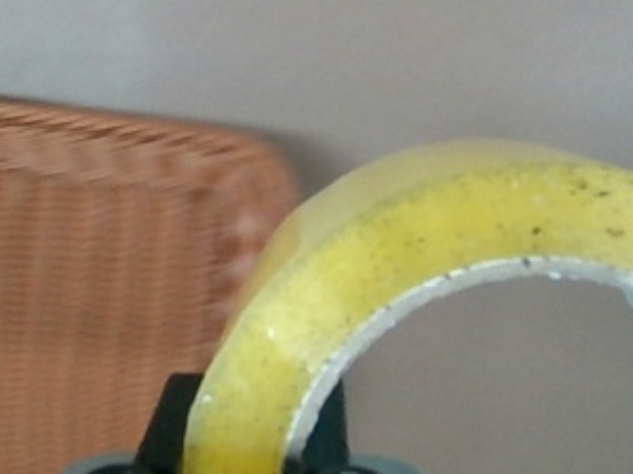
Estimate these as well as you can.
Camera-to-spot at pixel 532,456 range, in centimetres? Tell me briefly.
Maybe 45.3cm.
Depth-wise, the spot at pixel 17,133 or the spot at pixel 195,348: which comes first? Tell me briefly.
The spot at pixel 17,133 is nearer the lens.
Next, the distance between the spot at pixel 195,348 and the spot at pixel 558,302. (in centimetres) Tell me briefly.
About 19.3cm.
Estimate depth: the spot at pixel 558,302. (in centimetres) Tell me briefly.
It's roughly 43.8cm from the lens.
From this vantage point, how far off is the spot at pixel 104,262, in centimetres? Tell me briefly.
I'd say 43.6cm.
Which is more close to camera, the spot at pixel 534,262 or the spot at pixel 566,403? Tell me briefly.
It's the spot at pixel 534,262.
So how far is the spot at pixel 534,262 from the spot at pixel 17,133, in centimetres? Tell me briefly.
Around 30.9cm.
